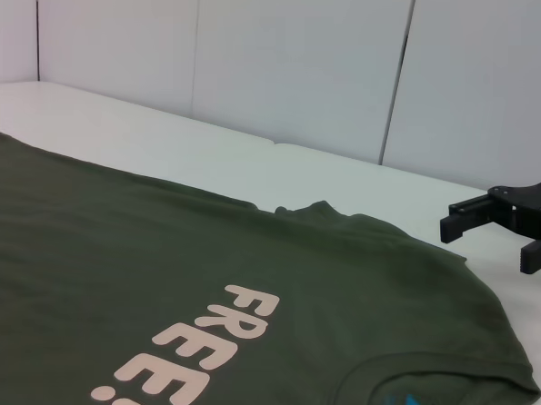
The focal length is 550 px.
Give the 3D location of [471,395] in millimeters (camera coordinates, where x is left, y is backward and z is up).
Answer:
(-126, -349, -121)

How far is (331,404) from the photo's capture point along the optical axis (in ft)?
1.06

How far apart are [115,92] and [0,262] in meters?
0.70

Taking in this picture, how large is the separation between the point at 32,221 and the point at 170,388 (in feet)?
0.86

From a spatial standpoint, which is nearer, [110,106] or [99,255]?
[99,255]

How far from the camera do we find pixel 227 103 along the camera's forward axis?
97.2 cm

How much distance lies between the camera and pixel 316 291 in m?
0.45

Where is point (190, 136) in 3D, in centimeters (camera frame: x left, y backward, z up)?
(12.8, -88.5, 10.5)

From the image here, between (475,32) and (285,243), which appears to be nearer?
(285,243)

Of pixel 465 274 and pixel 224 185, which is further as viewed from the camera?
pixel 224 185

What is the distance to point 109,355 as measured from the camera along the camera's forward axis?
0.34 m

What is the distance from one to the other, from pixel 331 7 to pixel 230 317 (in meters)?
0.60

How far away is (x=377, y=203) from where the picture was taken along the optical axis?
69.4 centimetres

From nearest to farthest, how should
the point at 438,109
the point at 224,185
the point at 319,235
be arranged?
the point at 319,235 → the point at 224,185 → the point at 438,109

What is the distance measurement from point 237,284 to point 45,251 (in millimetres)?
161

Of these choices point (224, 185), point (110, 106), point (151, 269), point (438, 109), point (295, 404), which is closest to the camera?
point (295, 404)

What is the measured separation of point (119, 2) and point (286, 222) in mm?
650

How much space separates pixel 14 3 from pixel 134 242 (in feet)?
2.50

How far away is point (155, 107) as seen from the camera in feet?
3.42

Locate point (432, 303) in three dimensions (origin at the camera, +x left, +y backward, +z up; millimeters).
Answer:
(-132, -454, -83)

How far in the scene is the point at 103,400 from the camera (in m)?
0.30

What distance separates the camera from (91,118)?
90.6 cm

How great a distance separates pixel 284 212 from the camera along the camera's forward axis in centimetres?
60.6
